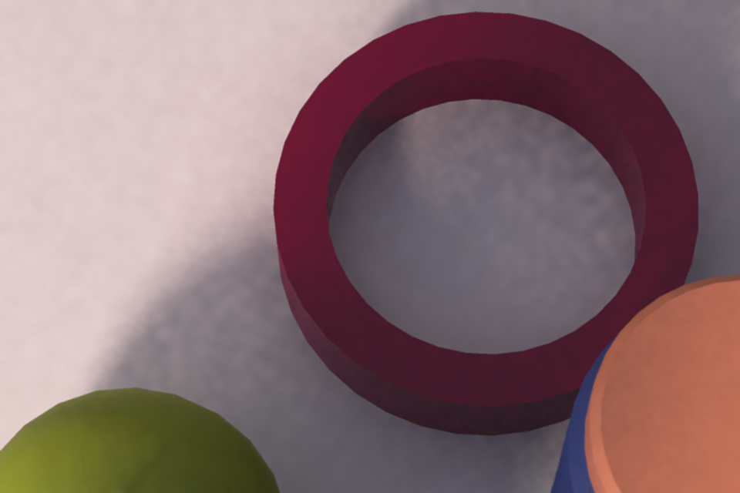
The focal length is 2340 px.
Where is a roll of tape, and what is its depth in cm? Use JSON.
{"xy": [461, 72], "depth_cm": 57.5}
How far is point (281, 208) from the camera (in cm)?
55.4
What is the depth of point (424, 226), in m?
0.579
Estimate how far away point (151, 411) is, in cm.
50.1
